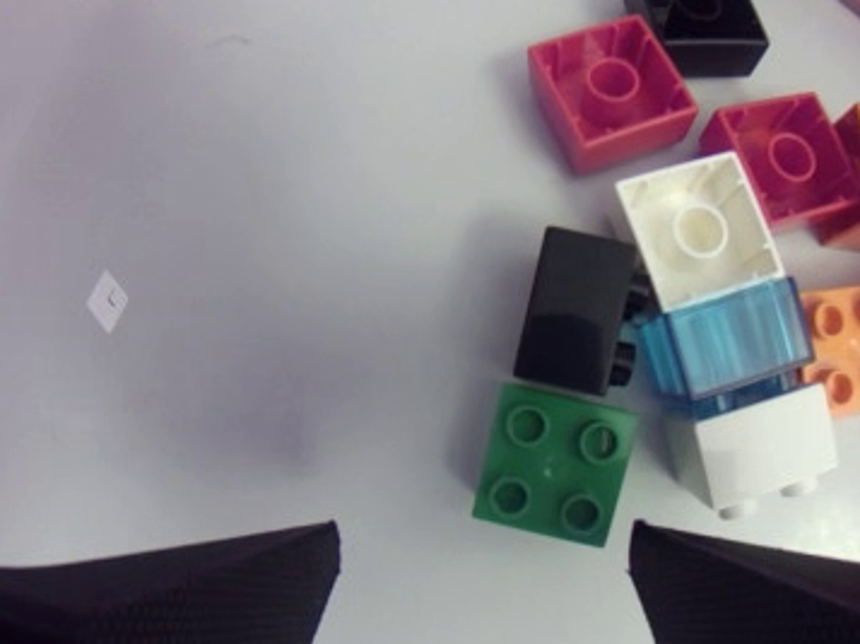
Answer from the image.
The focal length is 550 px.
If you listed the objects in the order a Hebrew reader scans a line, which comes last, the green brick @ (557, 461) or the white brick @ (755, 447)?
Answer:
the green brick
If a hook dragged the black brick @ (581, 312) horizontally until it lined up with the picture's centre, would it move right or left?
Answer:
left
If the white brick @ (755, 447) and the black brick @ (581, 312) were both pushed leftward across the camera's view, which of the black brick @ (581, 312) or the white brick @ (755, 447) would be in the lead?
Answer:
the black brick
